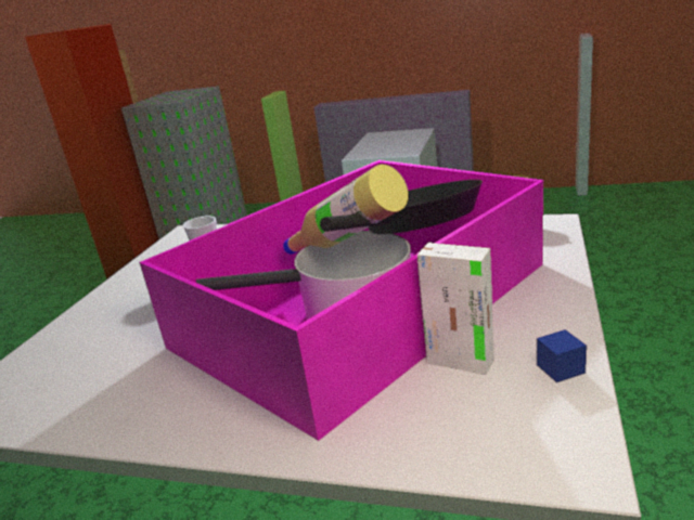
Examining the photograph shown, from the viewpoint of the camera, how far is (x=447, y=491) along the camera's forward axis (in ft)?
2.22

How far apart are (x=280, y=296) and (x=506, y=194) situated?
0.48 m

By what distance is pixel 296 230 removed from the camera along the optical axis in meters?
1.20

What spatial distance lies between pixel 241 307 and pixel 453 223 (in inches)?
24.00

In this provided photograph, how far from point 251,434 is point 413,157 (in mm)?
1849

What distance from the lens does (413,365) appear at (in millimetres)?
901

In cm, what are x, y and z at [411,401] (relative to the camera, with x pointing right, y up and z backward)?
(9.0, -19.7, -82.8)

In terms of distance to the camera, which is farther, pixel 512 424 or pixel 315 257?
pixel 315 257

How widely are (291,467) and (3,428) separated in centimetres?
47.5

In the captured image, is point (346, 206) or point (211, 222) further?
point (211, 222)

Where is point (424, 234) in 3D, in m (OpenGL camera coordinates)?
(0.173, 0.057, -1.326)

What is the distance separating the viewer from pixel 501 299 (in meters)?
1.05

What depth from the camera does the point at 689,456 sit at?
186.8 cm

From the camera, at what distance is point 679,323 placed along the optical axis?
252.3 cm

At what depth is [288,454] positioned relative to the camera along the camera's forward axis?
76.5cm

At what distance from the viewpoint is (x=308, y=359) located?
734mm

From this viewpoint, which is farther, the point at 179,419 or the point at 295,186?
the point at 295,186
